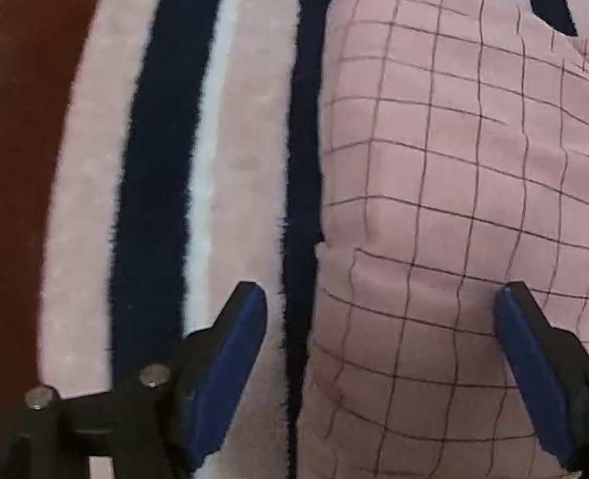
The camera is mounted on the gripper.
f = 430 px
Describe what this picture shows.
A gripper with two dark, blue-padded fingers is positioned over a pink fabric item with a dark grid pattern, which lies on a striped textile above a brown surface.
What depth would a depth sensor at the camera report for the spot at pixel (130, 336)? Answer in meters. A rough figure will do.
0.16
Which one is less deep in the scene, the spot at pixel (348, 313) or the spot at pixel (133, 62)?
spot at pixel (348, 313)
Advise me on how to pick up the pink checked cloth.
Pinch a fold of the cloth gently between the fingers and lift slowly, taking care not to grab the fabric underneath.
What's the distance from my viewpoint to the striped blanket at (105, 55)? Answer in meters. A rough figure will do.
0.18
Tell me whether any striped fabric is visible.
Yes, there is.
